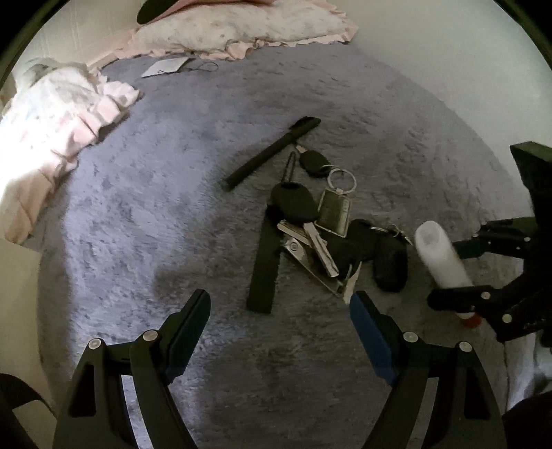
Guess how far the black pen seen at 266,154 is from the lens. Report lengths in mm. 181 millimeters
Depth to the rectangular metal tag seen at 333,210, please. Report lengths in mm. 170 millimeters
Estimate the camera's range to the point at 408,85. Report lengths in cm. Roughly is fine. 41 centimeters
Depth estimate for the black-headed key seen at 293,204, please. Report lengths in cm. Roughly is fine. 16 centimeters
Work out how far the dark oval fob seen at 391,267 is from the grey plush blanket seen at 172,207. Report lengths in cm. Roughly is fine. 18 centimeters
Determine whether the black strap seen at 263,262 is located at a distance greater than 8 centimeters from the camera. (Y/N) Y
